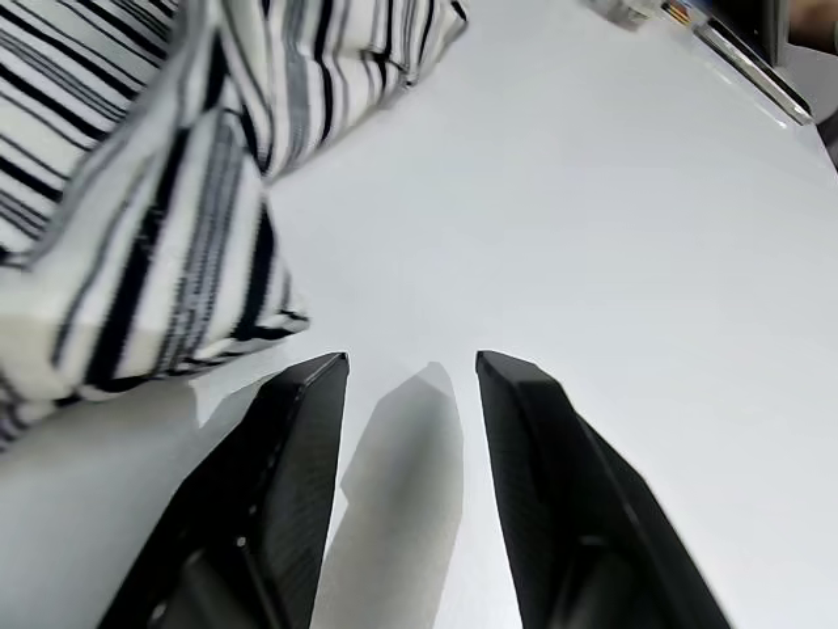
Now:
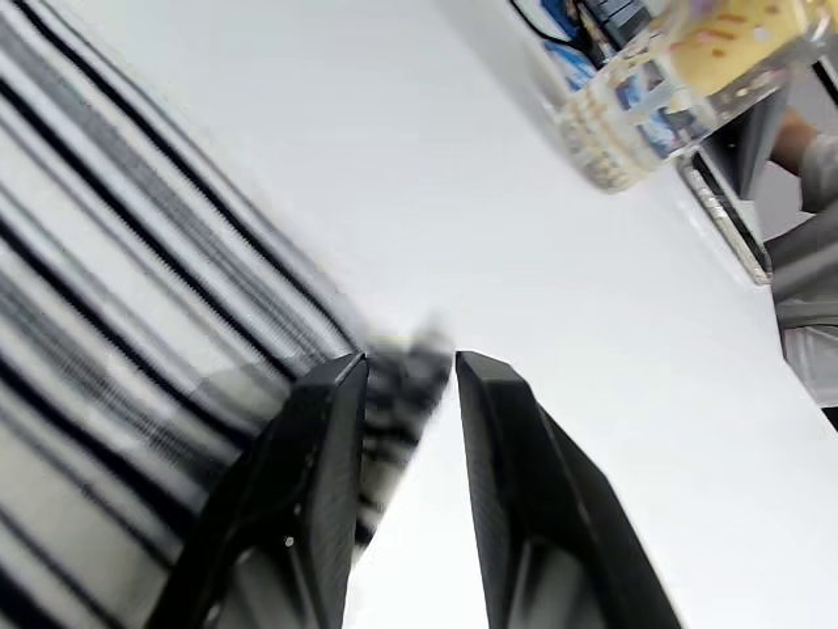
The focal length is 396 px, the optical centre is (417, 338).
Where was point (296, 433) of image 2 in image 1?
on the gripper
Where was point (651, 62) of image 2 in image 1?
out of view
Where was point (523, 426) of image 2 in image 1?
on the gripper
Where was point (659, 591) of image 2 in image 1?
on the gripper
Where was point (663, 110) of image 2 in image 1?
out of view
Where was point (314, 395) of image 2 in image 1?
on the gripper
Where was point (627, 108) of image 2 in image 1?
out of view
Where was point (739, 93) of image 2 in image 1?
out of view
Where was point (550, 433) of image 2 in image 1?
on the gripper
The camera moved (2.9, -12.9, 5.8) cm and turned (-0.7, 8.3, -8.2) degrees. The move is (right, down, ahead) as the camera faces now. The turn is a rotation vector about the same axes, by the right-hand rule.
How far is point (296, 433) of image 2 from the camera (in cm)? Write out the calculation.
Same point in image 1: it moves with the camera, so can't triangulate
Depth ~ 6.5 cm
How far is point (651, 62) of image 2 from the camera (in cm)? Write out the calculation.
Same point in image 1: out of view, so can't triangulate
Depth ~ 24.1 cm
